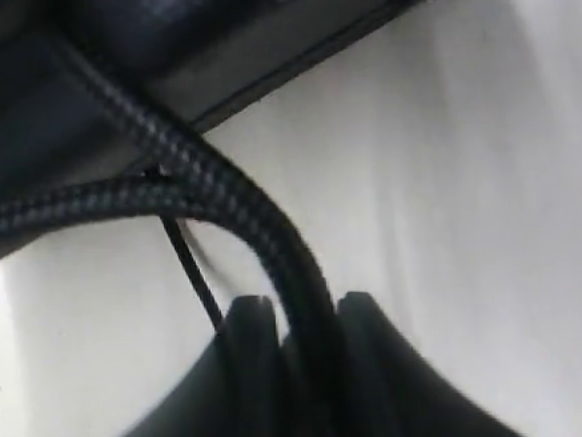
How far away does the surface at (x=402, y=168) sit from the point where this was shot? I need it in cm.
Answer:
27.8 cm
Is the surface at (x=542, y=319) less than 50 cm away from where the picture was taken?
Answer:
yes
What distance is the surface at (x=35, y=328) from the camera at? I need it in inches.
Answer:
13.4 in
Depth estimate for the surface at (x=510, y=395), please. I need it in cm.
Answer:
26.3 cm
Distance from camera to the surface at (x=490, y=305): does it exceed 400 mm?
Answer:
no
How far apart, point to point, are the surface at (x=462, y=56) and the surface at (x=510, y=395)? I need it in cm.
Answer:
13.9 cm
